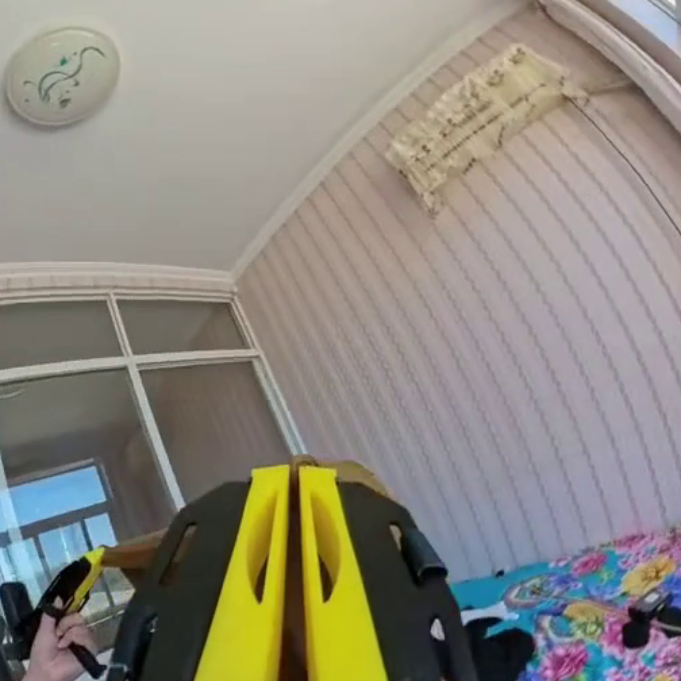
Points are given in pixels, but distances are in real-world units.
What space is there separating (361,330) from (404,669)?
1.990 meters

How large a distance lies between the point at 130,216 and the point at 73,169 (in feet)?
1.448

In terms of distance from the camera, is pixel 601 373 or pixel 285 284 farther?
pixel 285 284

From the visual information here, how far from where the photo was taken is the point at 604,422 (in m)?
1.365

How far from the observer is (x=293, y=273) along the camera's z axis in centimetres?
233.2

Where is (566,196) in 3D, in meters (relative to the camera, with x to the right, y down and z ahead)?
(0.959, -0.671, 1.504)

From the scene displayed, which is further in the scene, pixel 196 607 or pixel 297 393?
pixel 297 393

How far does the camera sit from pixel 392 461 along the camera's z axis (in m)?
1.872

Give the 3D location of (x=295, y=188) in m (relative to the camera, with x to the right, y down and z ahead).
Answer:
(-0.246, -0.938, 2.316)

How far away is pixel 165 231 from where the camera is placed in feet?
6.765

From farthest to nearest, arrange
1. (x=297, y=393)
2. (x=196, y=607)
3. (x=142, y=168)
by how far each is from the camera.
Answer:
(x=297, y=393) > (x=142, y=168) > (x=196, y=607)

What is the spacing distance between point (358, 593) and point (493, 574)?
1887mm

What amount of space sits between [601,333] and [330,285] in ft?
4.464

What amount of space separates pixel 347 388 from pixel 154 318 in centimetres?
118.9

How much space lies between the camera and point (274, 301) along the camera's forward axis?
239.5cm

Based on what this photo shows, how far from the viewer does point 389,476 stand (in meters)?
1.864

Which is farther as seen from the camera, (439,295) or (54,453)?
(439,295)

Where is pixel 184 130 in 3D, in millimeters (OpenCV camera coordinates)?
(-659, -1023, 1614)

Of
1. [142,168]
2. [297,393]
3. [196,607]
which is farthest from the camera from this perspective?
[297,393]

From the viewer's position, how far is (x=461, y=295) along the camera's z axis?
1.755 meters

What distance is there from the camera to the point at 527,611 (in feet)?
3.412

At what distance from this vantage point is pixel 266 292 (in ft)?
8.032

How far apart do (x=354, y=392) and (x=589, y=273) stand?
1261 millimetres
